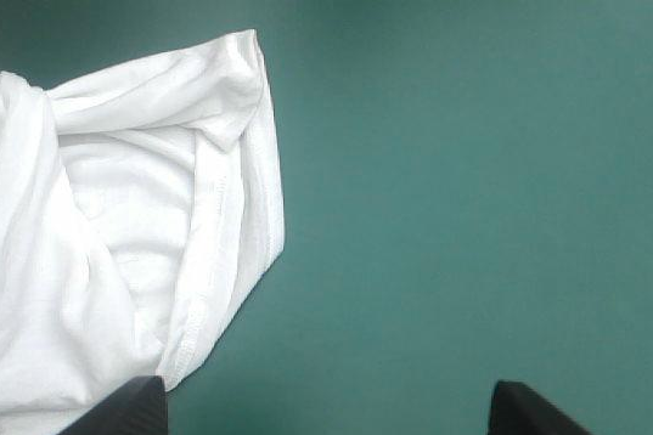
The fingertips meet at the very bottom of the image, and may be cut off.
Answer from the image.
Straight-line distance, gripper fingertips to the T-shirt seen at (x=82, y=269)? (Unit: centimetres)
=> 26.7cm
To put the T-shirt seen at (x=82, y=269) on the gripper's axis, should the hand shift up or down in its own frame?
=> down
